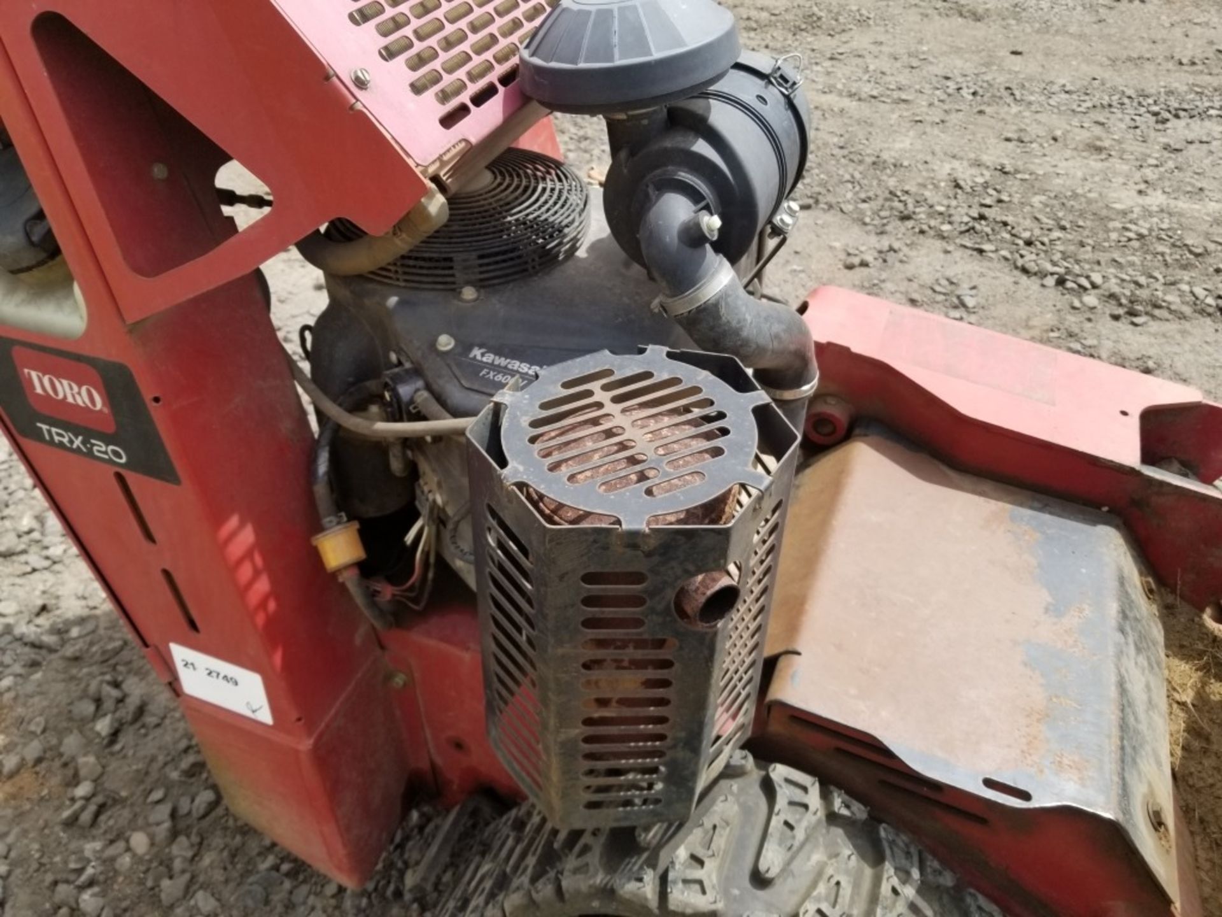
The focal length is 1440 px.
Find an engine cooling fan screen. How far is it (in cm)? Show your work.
Location: (496, 228)
Edges: (372, 276), (587, 191)
Apparent span = √((587 - 372)² + (276 - 191)²) = 231 px
Real span ≈ 21.1 cm
Depth = focal length × real span / apparent span = 1440 × 21.1 / 231 = 131.5 cm
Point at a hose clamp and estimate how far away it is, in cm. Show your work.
Location: (699, 291)
Edges: (666, 313), (733, 269)
Apparent span = √((733 - 666)² + (313 - 269)²) = 80 px
Real span ≈ 6.4 cm
Depth = focal length × real span / apparent span = 1440 × 6.4 / 80 = 115.2 cm
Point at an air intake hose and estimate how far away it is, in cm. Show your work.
Location: (725, 305)
Edges: (646, 209), (808, 400)
Apparent span = √((808 - 646)² + (400 - 209)²) = 250 px
Real span ≈ 20.2 cm
Depth = focal length × real span / apparent span = 1440 × 20.2 / 250 = 116.4 cm
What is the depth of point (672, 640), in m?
0.97
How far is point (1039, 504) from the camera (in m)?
1.47
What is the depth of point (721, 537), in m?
0.91
